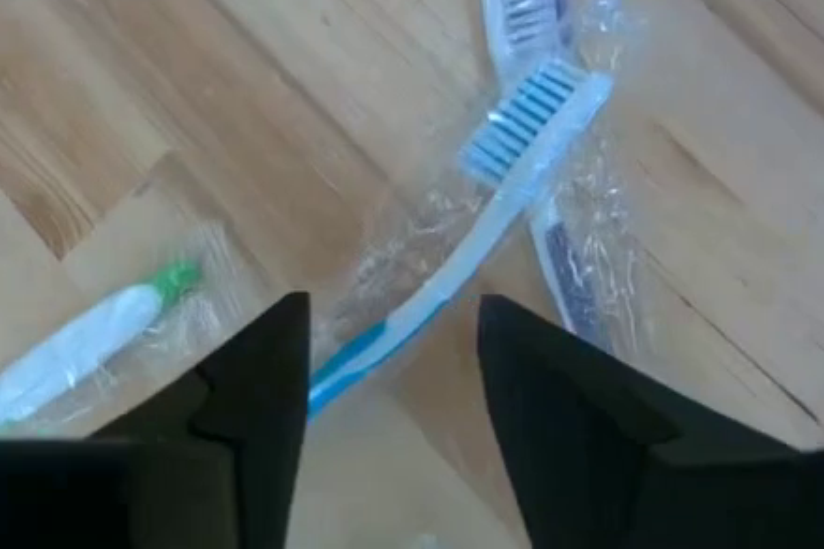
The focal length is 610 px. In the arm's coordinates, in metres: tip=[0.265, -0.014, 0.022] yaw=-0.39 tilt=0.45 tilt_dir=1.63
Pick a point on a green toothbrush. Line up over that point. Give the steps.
Green toothbrush: at (85, 351)
Where the gripper would land: (410, 300)
Error right in the image ≈ -0.082 m
Error up in the image ≈ -0.015 m
Image right, in the arm's axes = (cos(yaw), sin(yaw)) = (cos(-0.39), sin(-0.39)) = (0.925, -0.380)
Image up, in the arm's axes = (-sin(yaw), cos(yaw)) = (0.380, 0.925)
Move = error right × image right + error up × image up = -0.082 × (0.925, -0.380) + (-0.015) × (0.380, 0.925) = (-0.082, 0.017) m
New position = tip + move = (0.265, -0.014) + (-0.082, 0.017) = (0.183, 0.003) m
Length of the move = √((-0.082)² + 0.017²) = 0.084 m
Lined up already (within 0.02 m)? 0.084 ≥ 0.02, so no
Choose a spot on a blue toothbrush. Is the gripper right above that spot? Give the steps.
Blue toothbrush: at (489, 231)
Where the gripper would land: (410, 300)
Error right in the image ≈ 0.018 m
Error up in the image ≈ 0.016 m
Image right, in the arm's axes = (cos(yaw), sin(yaw)) = (cos(-0.39), sin(-0.39)) = (0.925, -0.380)
Image up, in the arm's axes = (-sin(yaw), cos(yaw)) = (0.380, 0.925)
Move = error right × image right + error up × image up = 0.018 × (0.925, -0.380) + 0.016 × (0.380, 0.925) = (0.023, 0.008) m
New position = tip + move = (0.265, -0.014) + (0.023, 0.008) = (0.288, -0.006) m
Length of the move = √(0.023² + 0.008²) = 0.024 m
Lined up (within 0.02 m)? 0.024 ≥ 0.02, so no
